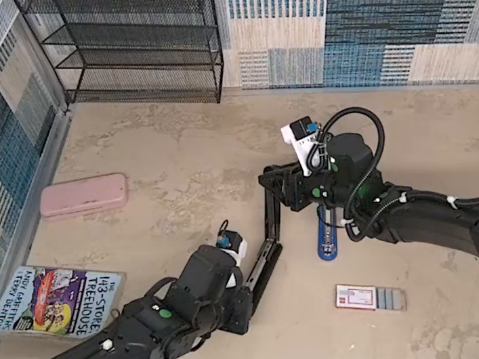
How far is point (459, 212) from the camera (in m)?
0.616
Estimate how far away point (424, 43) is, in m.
1.201
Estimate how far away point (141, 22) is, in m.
1.117
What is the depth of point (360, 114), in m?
0.815
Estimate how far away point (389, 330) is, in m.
0.874
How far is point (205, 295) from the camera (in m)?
0.680
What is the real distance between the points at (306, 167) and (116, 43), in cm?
59.6
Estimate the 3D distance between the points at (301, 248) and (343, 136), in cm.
28.3
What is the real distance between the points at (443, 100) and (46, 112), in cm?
94.5
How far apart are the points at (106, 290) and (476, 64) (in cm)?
96.2
